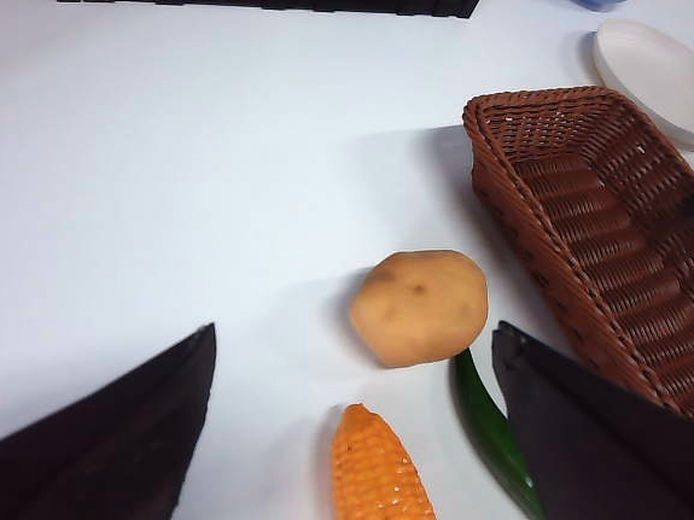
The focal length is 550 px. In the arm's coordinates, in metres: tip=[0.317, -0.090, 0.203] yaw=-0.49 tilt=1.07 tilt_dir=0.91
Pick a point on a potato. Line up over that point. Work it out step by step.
Potato: pixel (419, 307)
Spot straight below the gripper: (244, 513)
Error right in the picture ≈ 0.072 m
Error up in the picture ≈ 0.090 m
Picture right, in the arm's axes = (cos(yaw), sin(yaw)) = (cos(-0.49), sin(-0.49)) = (0.882, -0.471)
Picture up, in the arm's axes = (-sin(yaw), cos(yaw)) = (0.471, 0.882)
Move = error right × picture right + error up × picture up = 0.072 × (0.882, -0.471) + 0.090 × (0.471, 0.882) = (0.106, 0.045) m
Goal = tip + move = (0.317, -0.090) + (0.106, 0.045) = (0.423, -0.045) m
Length of the move = √(0.106² + 0.045²) = 0.115 m
Lined up already (within 0.02 m)? 0.115 ≥ 0.02, so no
